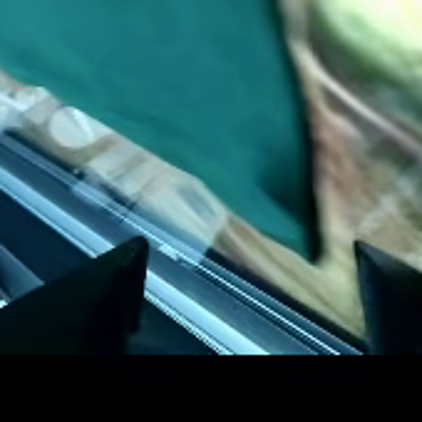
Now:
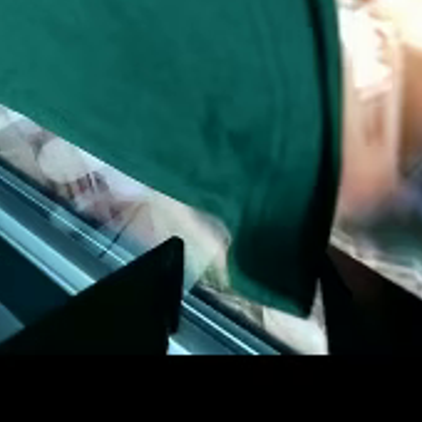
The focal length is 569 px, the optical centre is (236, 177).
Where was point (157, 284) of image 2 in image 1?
on the gripper
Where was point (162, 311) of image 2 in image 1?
on the gripper
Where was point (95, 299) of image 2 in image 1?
on the gripper
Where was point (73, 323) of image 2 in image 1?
on the gripper
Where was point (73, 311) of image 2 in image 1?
on the gripper
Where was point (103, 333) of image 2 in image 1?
on the gripper
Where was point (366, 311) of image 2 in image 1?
on the gripper
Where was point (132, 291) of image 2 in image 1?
on the gripper
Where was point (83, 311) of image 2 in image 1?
on the gripper
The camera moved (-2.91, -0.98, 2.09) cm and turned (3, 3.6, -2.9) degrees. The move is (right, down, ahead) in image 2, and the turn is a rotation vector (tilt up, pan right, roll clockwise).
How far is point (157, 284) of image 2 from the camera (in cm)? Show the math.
Match in image 1: it moves with the camera, so can't triangulate
Depth ≈ 13.5 cm
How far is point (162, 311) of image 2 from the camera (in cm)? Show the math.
Match in image 1: it moves with the camera, so can't triangulate
Depth ≈ 14.2 cm
